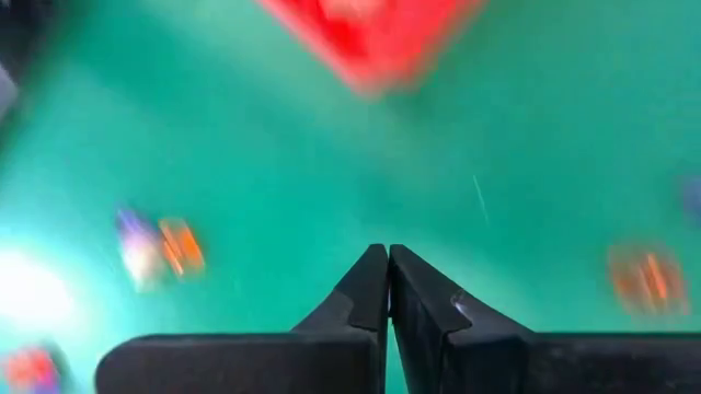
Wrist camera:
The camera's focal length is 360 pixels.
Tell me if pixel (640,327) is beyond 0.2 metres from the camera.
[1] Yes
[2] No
[2]
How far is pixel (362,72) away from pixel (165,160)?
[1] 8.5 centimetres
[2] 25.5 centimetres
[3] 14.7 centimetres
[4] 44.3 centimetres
[3]
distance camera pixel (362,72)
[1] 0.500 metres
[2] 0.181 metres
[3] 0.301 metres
[2]
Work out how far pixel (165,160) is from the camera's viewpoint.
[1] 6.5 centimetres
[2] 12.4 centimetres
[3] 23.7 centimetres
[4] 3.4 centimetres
[3]
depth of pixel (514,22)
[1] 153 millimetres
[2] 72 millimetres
[1]
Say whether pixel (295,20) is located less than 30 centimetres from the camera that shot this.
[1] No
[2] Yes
[2]
